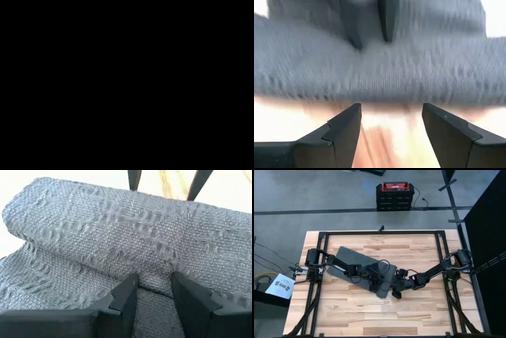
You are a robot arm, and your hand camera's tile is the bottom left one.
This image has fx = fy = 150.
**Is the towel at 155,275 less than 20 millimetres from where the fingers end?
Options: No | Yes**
Yes

